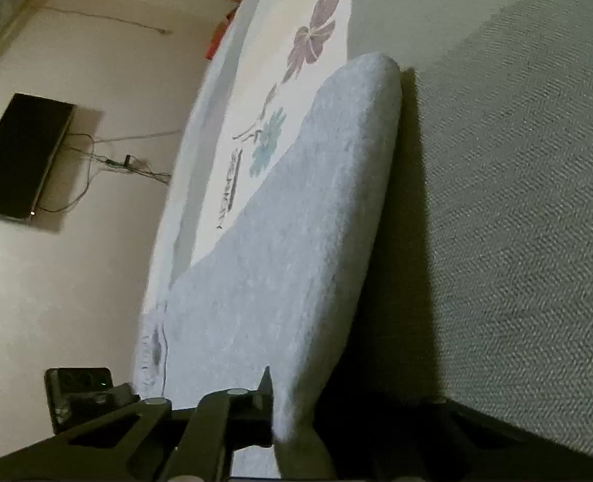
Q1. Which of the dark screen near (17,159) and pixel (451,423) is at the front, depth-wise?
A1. pixel (451,423)

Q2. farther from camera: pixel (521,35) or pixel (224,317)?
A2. pixel (224,317)

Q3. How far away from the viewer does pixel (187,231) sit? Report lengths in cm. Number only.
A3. 59.6

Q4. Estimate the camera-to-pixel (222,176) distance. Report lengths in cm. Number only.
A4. 45.0

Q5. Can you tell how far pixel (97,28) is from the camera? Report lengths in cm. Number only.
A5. 206.7

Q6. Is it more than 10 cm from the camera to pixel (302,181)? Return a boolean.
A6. True

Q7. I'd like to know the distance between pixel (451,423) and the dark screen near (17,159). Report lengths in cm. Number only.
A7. 218.0

